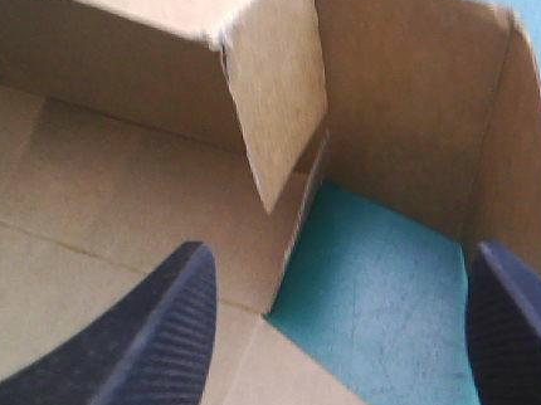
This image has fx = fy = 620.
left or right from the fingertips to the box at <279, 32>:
Left.
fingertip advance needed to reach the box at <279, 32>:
197 mm.
